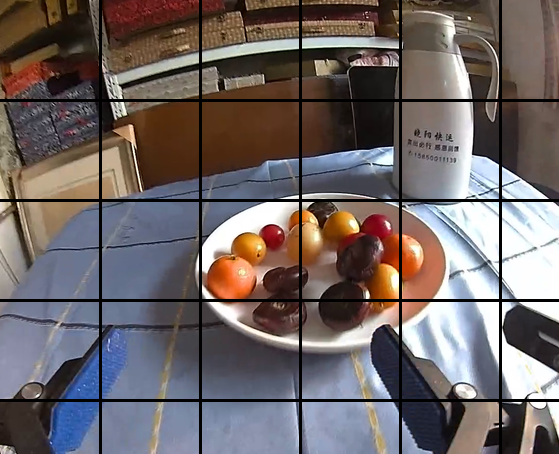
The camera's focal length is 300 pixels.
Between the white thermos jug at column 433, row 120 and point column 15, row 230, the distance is 1.605 meters.
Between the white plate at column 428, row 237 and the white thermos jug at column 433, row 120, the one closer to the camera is the white plate.
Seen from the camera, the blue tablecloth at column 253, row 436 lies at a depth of 0.169 meters.
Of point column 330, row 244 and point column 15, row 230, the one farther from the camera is point column 15, row 230.
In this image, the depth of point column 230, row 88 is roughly 1.094 meters.
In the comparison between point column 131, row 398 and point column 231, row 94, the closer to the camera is point column 131, row 398.
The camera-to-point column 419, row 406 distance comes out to 0.070 meters.
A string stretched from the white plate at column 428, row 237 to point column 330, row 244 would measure 0.112 meters.
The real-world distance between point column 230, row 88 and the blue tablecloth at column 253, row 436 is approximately 1.171 meters.
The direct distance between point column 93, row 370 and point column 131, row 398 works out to 0.166 meters.
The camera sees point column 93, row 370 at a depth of 0.074 meters.
